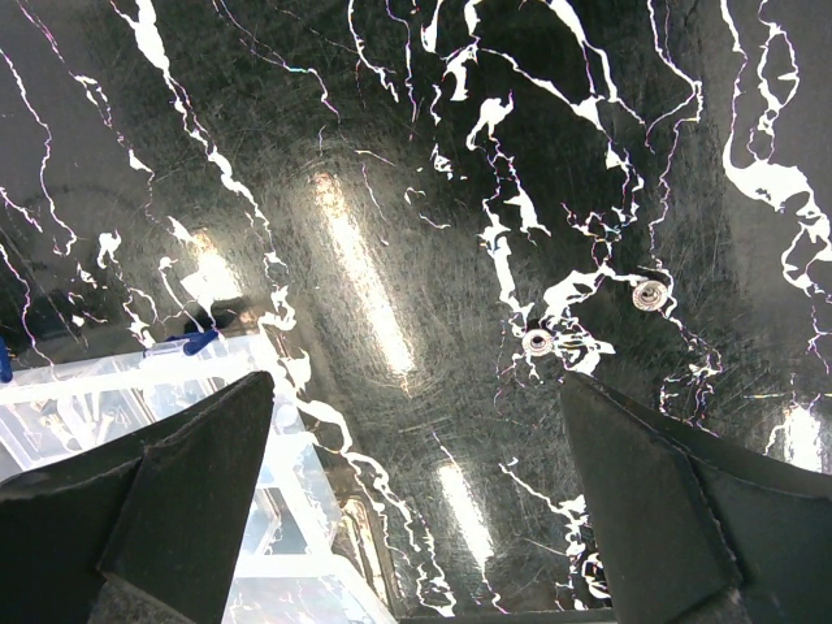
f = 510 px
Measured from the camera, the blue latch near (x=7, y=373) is 0.265 metres away.
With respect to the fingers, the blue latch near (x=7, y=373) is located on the left.
